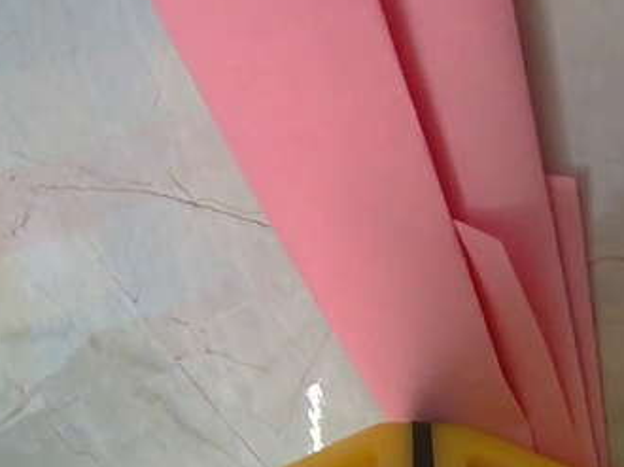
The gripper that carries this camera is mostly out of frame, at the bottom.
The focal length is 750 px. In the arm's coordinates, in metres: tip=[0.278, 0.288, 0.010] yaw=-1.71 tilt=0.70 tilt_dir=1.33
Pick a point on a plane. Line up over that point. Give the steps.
Plane: at (386, 69)
Spot straight below the gripper: (439, 453)
Error right in the picture ≈ -0.004 m
Error up in the picture ≈ 0.050 m
Picture right, in the arm's axes = (cos(yaw), sin(yaw)) = (cos(-1.71), sin(-1.71)) = (-0.139, -0.990)
Picture up, in the arm's axes = (-sin(yaw), cos(yaw)) = (0.990, -0.139)
Move = error right * picture right + error up * picture up = -0.004 * (-0.139, -0.990) + 0.050 * (0.990, -0.139) = (0.050, -0.003) m
New position = tip + move = (0.278, 0.288) + (0.050, -0.003) = (0.328, 0.285) m
Length of the move = sqrt(0.050^2 + (-0.003)^2) = 0.050 m
Already lined up (within 0.02 m)? 0.050 >= 0.02, so no
